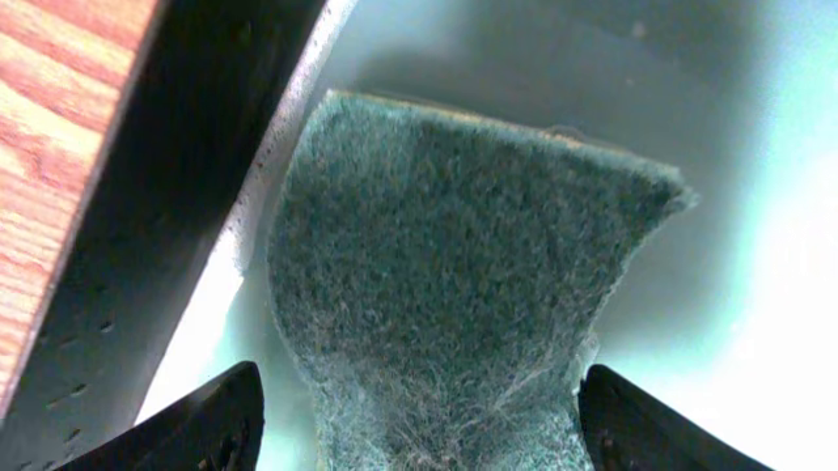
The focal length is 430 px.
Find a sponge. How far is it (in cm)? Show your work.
Location: (464, 223)
Edges: (269, 262), (588, 334)
Size in the image = sqrt((588 - 269)^2 + (334 - 262)^2) = 327 px
Physical size: about 5.9 cm
Distance from the camera = focal length * physical size / size in the image = 430 * 5.9 / 327 = 7.8 cm
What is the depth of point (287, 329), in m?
0.08
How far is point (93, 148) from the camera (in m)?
0.10
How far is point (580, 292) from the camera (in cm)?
7.4
